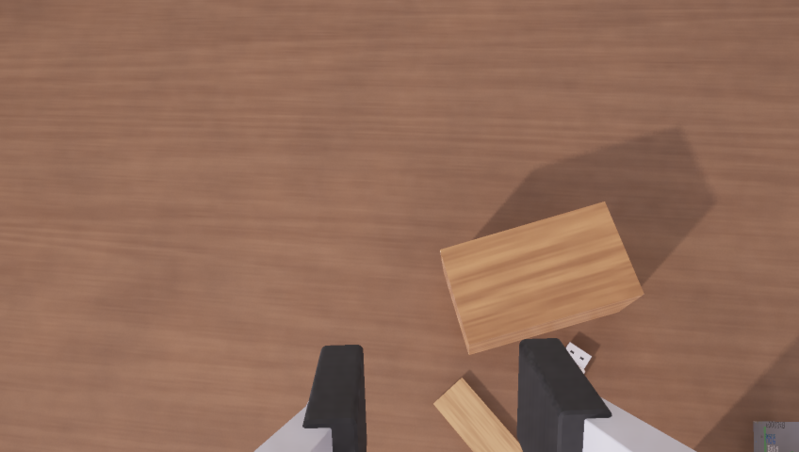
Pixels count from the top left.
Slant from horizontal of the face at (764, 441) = 90 deg
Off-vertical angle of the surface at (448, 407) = 90 deg
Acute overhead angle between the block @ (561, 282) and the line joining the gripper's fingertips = 13 deg
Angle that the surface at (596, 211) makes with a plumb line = 90 deg
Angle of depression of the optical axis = 70 deg
